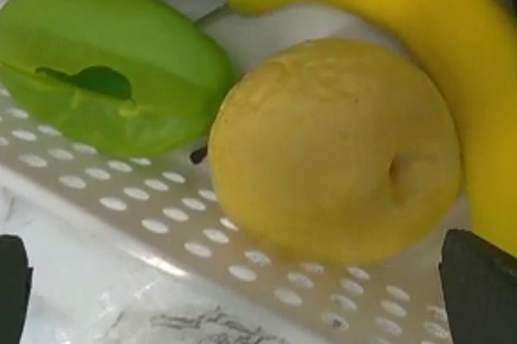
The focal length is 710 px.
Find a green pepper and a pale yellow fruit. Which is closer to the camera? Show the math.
Green pepper: at (95, 54), depth ≈ 23.0 cm
Pale yellow fruit: at (333, 144), depth ≈ 19.2 cm
Depths: 19.2 < 23.0
Closer: pale yellow fruit
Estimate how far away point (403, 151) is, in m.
0.193
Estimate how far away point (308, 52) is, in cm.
20.5
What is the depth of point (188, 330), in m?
0.287
